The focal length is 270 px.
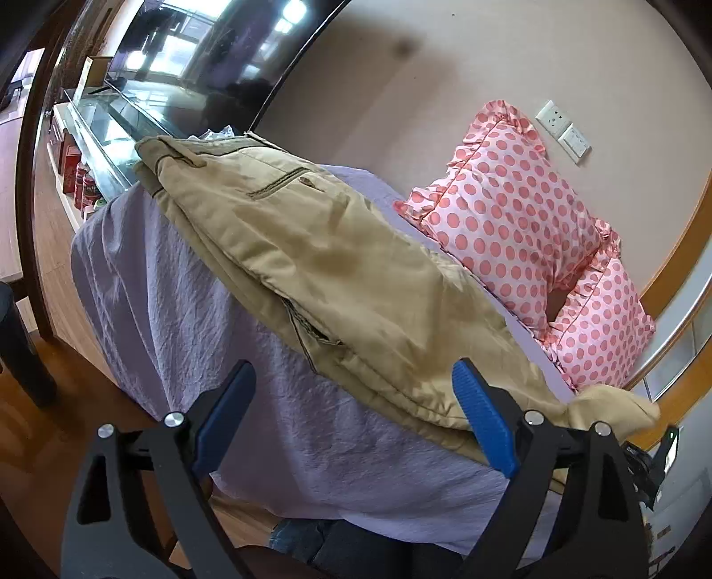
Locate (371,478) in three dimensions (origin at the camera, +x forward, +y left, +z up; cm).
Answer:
(19.1, -1.4, -15.6)

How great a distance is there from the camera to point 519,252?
19.46 inches

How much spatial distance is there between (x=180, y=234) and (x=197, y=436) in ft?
0.38

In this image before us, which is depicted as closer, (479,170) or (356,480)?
(356,480)

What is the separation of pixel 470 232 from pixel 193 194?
0.48 meters

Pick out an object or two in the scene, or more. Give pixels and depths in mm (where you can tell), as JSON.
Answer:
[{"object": "lavender bed sheet", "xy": [187, 312], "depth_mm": 155}, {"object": "glass TV stand", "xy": [103, 129]}]

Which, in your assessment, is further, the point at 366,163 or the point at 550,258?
the point at 366,163

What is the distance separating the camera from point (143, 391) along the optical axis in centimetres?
24.5

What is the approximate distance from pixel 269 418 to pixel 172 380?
0.283 ft

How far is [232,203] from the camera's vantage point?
134 millimetres

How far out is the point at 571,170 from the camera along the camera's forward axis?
1.663ft

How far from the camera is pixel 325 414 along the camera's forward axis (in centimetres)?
16.9

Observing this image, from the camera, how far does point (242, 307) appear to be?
0.487 feet

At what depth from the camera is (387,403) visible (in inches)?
5.13

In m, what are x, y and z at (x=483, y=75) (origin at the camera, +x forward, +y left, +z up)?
(0.487, -0.335, 0.567)

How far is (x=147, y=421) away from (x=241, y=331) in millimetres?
328

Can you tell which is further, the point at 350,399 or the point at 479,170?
the point at 479,170

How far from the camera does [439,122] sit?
58.1 cm
